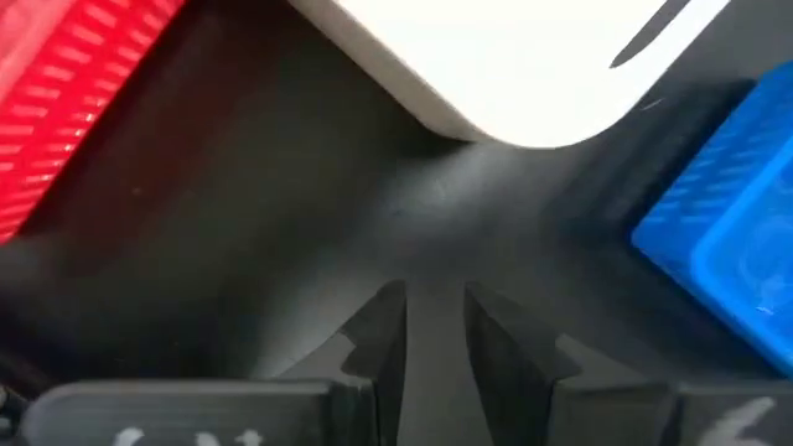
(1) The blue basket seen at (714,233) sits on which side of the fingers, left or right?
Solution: Looks like right.
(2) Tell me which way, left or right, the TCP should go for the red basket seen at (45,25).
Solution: Looks like left.
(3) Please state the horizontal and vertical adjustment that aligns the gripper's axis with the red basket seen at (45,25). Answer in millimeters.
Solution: It's 112 mm left and 71 mm up.
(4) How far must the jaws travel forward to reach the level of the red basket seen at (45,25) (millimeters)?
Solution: About 30 mm along the axis.
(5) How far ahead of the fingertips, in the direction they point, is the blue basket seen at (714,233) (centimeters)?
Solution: 2.3 cm in the pointing direction.
